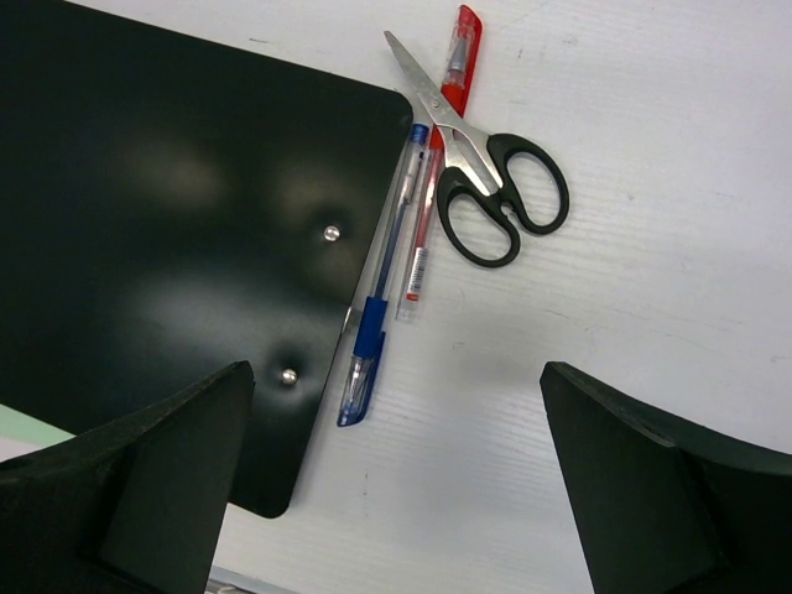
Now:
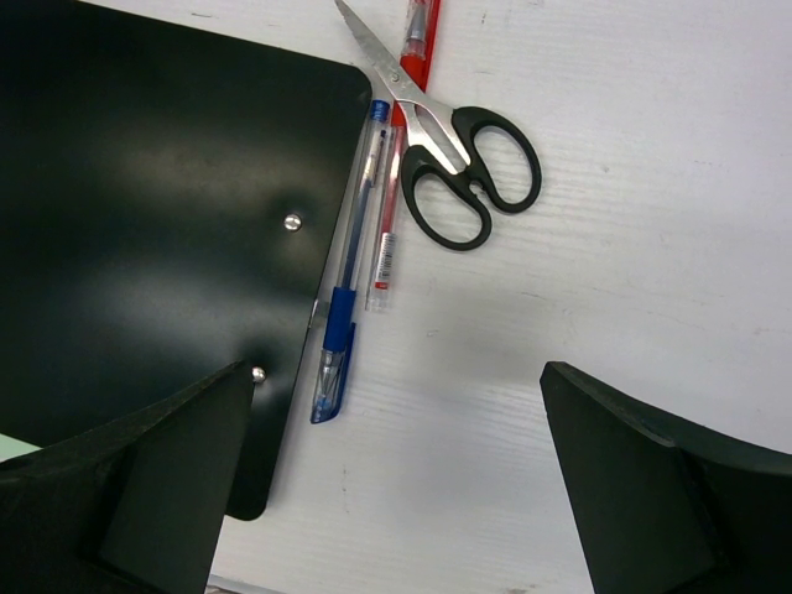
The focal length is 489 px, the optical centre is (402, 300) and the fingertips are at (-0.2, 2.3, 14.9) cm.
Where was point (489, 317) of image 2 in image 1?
[513, 332]
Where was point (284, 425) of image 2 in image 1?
[311, 426]
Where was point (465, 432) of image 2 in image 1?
[484, 443]
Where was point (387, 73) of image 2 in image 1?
[429, 100]
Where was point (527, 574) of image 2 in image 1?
[537, 587]
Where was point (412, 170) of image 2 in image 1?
[448, 190]
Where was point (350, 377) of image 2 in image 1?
[377, 383]
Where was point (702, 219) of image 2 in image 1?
[722, 248]
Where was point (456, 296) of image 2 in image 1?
[482, 311]
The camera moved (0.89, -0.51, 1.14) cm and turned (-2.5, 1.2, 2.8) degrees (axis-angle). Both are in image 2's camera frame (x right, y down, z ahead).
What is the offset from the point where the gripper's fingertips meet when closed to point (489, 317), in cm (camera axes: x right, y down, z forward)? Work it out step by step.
Same point in image 1: (513, 332)
Lens distortion: small
Corrected for the turn = (513, 332) rotated by (2.5, -1.2, -2.8) degrees = (503, 305)
Shift in x = 503 - 489 = 14 px
Pixels from centre = 503 - 402 = 101 px
Depth = (focal length · move right - pixels from centre · move ahead) / shift = (489 · 0.89 - 101 · 1.14) / 14 = (435.21 - 115.14) / 14 = 320.07 / 14 = 22.9 cm
Right of the camera = (x - centre x) · depth / focal length = (489 - 402) · 22.9 / 489 = 4.1 cm
Down from the camera = (y - centre y) · depth / focal length = (317 - 300) · 22.9 / 489 = 0.8 cm
From the fingertips = (right, down, depth) - fingertips = (4.1, 0.8, 22.9) - (-0.2, 2.3, 14.9) = (4.3, -1.5, 8.0) cm
Between the fingers? no
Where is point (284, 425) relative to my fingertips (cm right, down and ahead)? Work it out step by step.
Same point in image 1: (311, 426)
Lens distortion: small
Corrected for the turn = (311, 426) rotated by (2.5, -1.2, -2.8) degrees = (307, 408)
Shift in x = 307 - 284 = 23 px
Pixels from centre = 307 - 402 = -95 px
Depth = (focal length · move right - pixels from centre · move ahead) / shift = (489 · 0.89 - (-95) · 1.14) / 23 = (435.21 - (-108.3)) / 23 = 543.51 / 23 = 23.6 cm
Right of the camera = (x - centre x) · depth / focal length = (284 - 402) · 23.6 / 489 = -5.7 cm
Down from the camera = (y - centre y) · depth / focal length = (425 - 300) · 23.6 / 489 = 6.0 cm
From the fingertips = (right, down, depth) - fingertips = (-5.7, 6.0, 23.6) - (-0.2, 2.3, 14.9) = (-5.5, 3.7, 8.7) cm
Between the fingers? no
